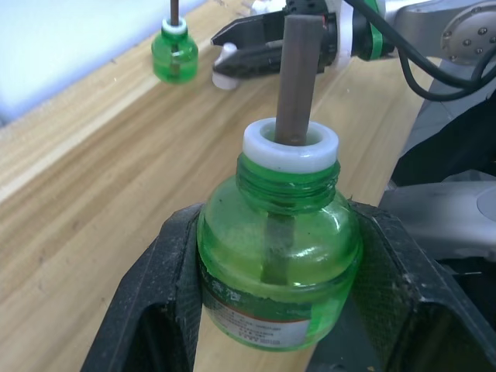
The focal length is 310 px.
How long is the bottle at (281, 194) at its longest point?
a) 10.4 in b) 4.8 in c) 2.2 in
c) 2.2 in

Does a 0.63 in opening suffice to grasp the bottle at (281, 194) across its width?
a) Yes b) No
b) No

